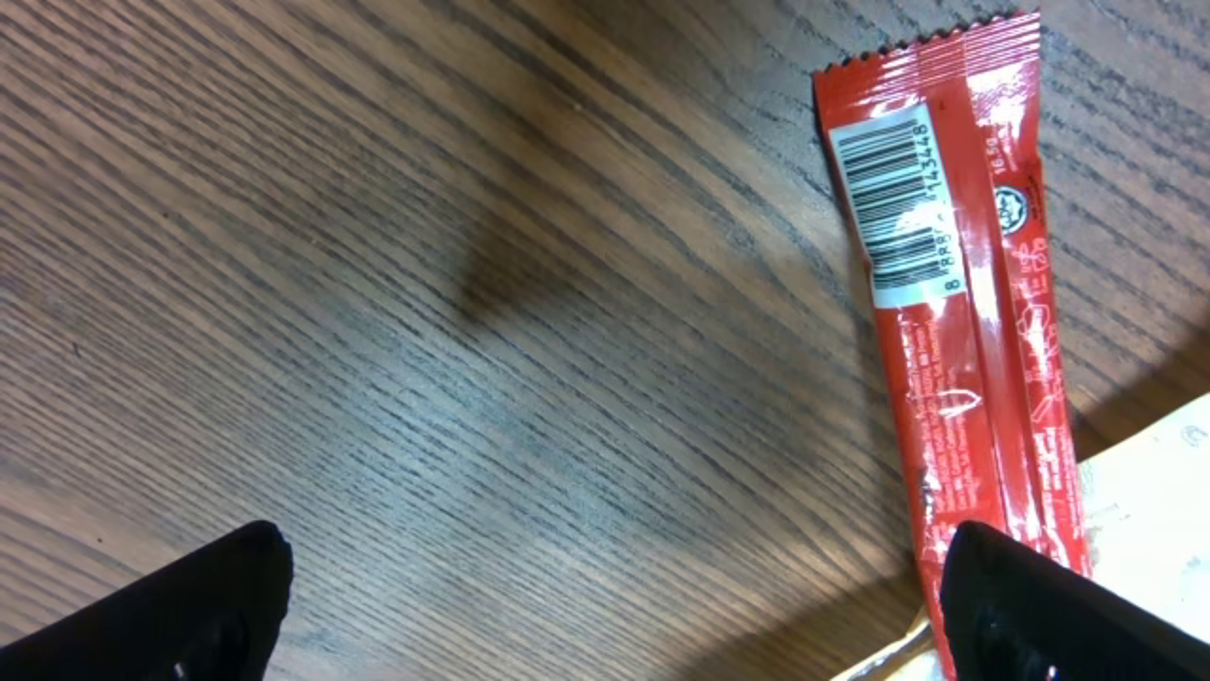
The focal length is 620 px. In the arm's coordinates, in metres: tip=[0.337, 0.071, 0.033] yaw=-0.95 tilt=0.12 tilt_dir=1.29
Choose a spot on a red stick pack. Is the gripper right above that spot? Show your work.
Red stick pack: pixel (931, 104)
Where the gripper would land: (618, 429)
Gap right in the image: about 0.050 m
Gap up in the image: about 0.067 m
Image right, in the arm's axes = (cos(yaw), sin(yaw)) = (cos(-0.95), sin(-0.95)) = (0.582, -0.813)
Image up, in the arm's axes = (-sin(yaw), cos(yaw)) = (0.813, 0.582)
Move = gap right * image right + gap up * image up = 0.050 * (0.582, -0.813) + 0.067 * (0.813, 0.582) = (0.084, -0.002) m
Target = tip + move = (0.337, 0.071) + (0.084, -0.002) = (0.421, 0.069) m
Length of the move = sqrt(0.084^2 + (-0.002)^2) = 0.084 m
Lined up (within 0.02 m)? 0.084 >= 0.02, so no
